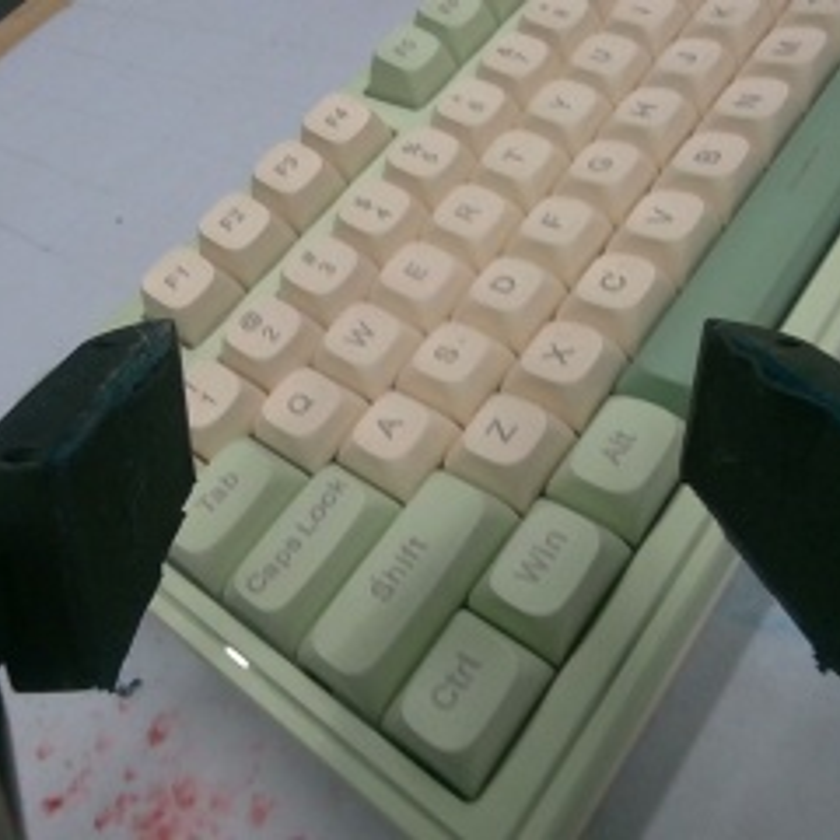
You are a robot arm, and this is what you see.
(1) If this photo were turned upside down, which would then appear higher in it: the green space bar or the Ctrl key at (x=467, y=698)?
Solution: The Ctrl key
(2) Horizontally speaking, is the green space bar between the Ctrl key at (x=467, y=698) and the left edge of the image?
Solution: No
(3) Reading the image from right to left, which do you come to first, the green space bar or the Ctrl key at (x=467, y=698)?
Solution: The green space bar
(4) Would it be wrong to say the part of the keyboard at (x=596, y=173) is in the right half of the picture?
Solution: No
